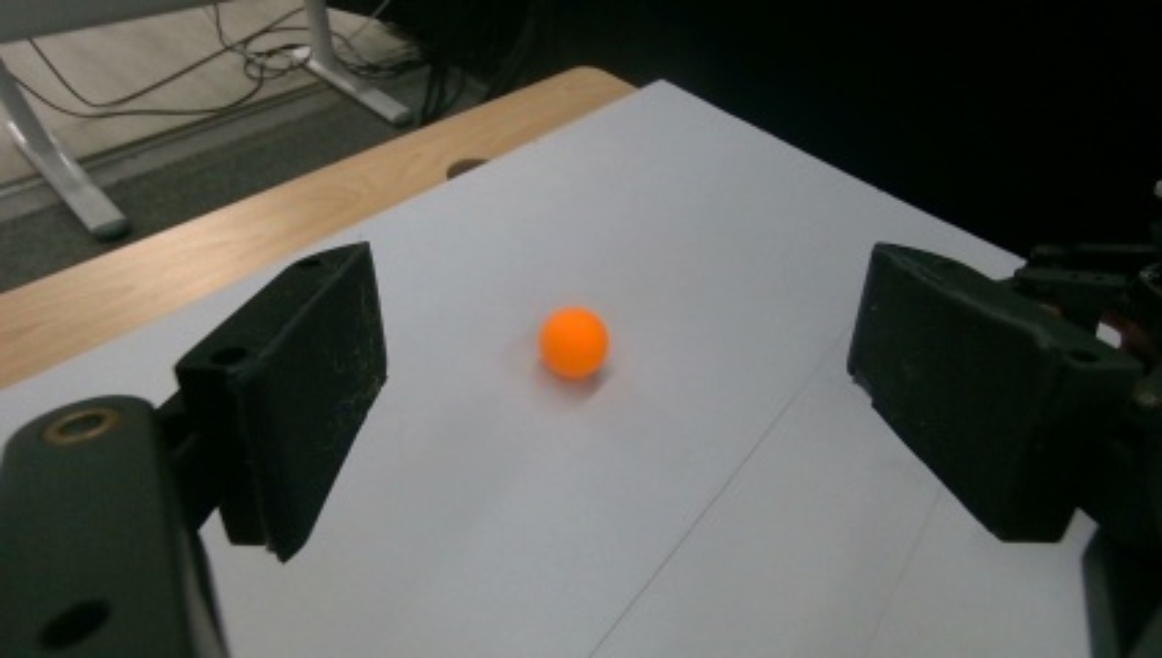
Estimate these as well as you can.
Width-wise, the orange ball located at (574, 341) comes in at 3.7 centimetres.
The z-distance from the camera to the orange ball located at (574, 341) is 33.1 centimetres.
